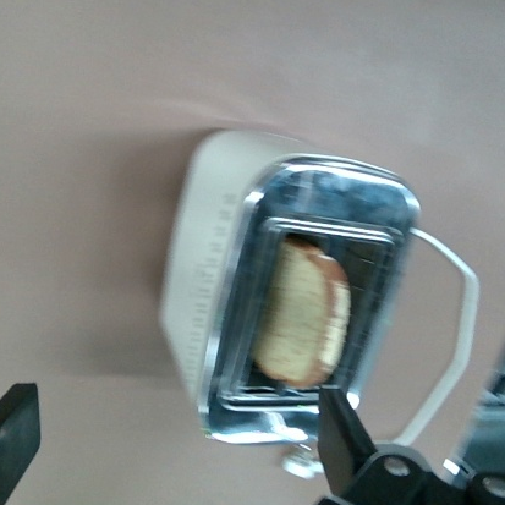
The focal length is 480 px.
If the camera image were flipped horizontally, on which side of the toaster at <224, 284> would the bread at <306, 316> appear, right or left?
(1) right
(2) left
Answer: (2)
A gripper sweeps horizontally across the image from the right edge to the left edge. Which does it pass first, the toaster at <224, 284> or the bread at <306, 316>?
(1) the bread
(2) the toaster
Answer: (1)
